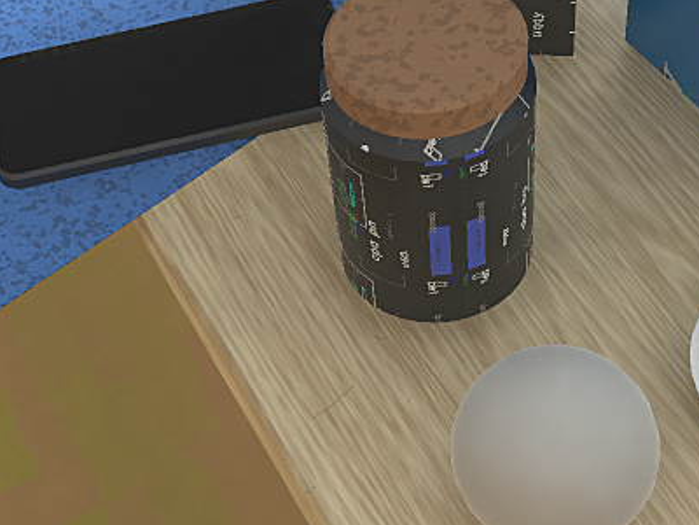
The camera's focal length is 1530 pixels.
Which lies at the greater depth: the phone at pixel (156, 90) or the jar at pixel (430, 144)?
the phone

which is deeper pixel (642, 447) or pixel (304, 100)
Pixel (304, 100), I'd say.

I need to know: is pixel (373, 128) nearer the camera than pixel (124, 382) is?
yes

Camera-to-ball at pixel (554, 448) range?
The ball at pixel (554, 448) sits about 17.2 in away.

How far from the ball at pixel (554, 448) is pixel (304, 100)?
They're about 8.6 in apart.

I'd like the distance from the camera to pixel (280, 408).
Roughly 20.6 in.

